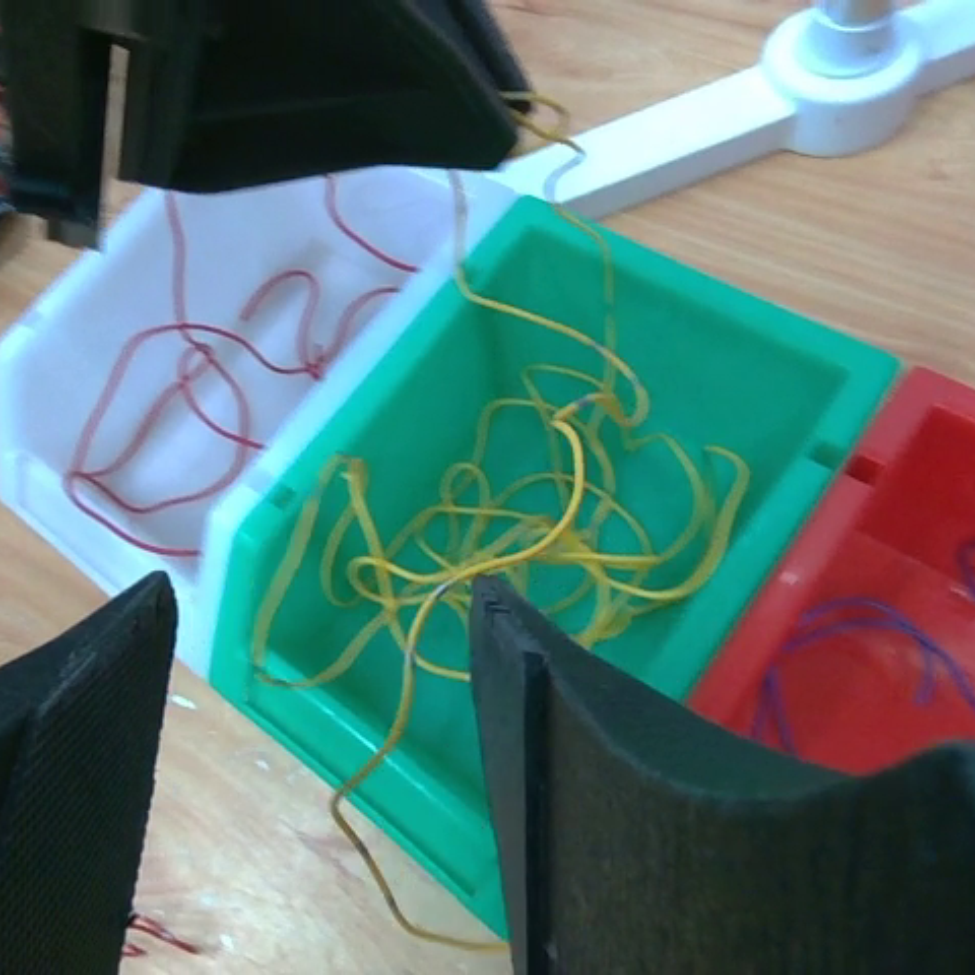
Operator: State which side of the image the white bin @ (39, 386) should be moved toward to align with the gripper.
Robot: right
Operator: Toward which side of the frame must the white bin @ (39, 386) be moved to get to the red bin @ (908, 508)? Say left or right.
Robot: right
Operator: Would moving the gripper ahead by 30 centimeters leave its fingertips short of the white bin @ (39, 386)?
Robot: no
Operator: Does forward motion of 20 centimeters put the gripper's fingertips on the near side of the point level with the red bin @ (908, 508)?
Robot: no
